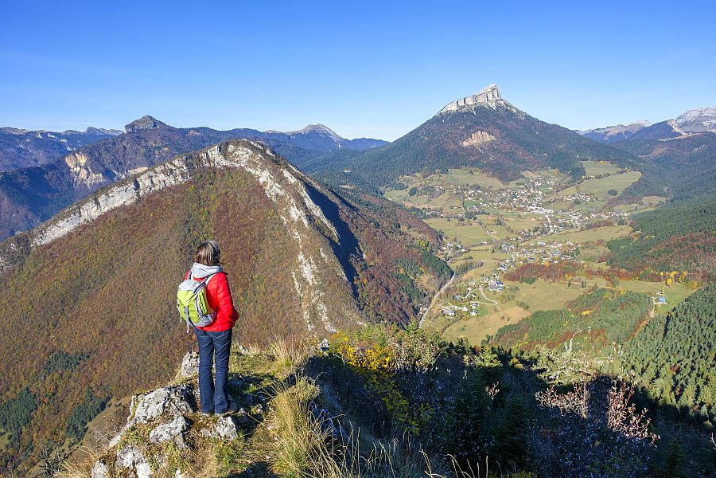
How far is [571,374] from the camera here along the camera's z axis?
23.8m

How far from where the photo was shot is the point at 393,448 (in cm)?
600

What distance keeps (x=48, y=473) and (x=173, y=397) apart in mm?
4735

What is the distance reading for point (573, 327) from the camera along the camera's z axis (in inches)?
2963

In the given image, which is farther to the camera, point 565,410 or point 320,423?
point 565,410

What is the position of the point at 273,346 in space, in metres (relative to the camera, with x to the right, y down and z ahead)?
(-2.53, 3.20, 9.73)

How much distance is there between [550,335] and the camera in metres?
74.2

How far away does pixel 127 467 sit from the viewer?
539cm

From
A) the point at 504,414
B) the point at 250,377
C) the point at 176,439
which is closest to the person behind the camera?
the point at 176,439

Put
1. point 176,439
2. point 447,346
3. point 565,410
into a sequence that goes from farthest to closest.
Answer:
1. point 447,346
2. point 565,410
3. point 176,439

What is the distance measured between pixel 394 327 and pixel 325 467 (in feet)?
43.4

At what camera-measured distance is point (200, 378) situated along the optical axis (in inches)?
236

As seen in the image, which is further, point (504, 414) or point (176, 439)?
point (504, 414)

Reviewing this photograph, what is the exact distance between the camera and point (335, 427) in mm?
6203

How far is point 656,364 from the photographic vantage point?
45031 millimetres

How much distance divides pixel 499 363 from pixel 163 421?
21.3 m

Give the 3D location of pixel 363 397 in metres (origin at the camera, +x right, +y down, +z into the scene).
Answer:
(0.16, 4.77, 9.80)

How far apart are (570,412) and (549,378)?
59.6 ft

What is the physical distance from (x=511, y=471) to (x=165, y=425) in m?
8.90

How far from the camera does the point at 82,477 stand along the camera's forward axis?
5.34 meters

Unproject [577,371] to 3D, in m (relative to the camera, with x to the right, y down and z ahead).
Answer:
(16.32, 9.86, 24.27)

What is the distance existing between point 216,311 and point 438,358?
17299 mm

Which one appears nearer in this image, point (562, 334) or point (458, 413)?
point (458, 413)
